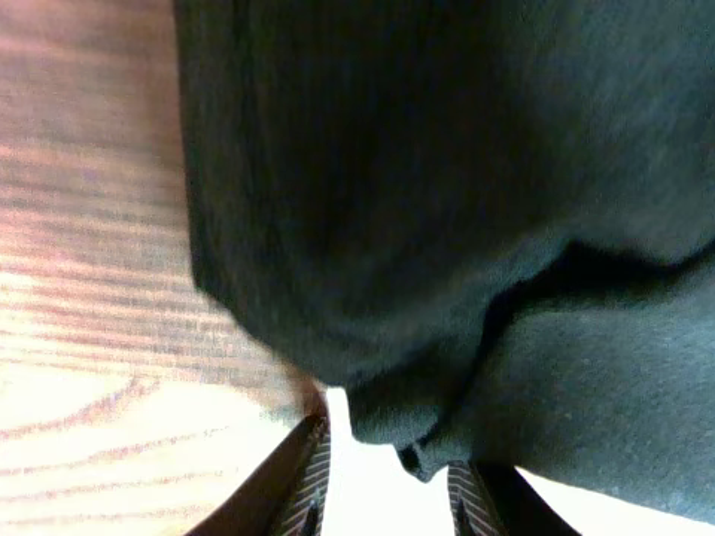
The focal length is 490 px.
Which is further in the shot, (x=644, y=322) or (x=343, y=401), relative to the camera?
(x=343, y=401)

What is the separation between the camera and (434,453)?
0.271 feet

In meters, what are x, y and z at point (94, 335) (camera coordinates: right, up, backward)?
(-0.044, -0.011, -0.084)

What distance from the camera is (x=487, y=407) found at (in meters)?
0.08

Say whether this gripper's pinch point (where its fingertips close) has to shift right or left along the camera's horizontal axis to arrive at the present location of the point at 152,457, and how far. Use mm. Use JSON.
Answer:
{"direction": "left", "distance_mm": 48}

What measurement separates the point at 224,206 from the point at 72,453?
70 millimetres

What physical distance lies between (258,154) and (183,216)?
0.02m

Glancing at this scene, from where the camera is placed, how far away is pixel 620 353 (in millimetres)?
72

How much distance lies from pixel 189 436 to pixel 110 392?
1.7cm

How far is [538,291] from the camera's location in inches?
2.69

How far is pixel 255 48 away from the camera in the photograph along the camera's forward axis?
57 millimetres

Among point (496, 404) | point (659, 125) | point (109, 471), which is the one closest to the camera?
point (659, 125)

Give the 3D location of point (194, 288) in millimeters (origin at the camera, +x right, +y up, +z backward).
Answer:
(-25, -3, -78)

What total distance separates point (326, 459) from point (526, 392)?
44 millimetres

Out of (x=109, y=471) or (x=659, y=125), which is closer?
(x=659, y=125)

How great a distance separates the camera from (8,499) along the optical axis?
11.1 cm

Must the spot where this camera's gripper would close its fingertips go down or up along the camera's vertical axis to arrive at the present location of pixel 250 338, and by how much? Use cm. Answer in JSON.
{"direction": "up", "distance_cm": 2.2}

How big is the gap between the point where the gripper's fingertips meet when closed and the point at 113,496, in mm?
63

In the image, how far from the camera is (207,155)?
0.06 metres

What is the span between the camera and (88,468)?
0.10 meters

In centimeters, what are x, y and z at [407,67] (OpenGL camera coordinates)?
(0.6, 2.3, -5.6)

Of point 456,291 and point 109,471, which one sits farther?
point 109,471

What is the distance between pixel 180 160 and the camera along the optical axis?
0.216ft

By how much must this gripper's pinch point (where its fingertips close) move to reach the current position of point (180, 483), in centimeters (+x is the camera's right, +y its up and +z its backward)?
(-4.4, -1.2, -1.2)

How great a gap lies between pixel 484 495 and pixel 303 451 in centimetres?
2.9

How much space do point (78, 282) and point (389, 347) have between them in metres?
0.05

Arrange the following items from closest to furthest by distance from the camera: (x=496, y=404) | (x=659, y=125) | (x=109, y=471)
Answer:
(x=659, y=125) → (x=496, y=404) → (x=109, y=471)
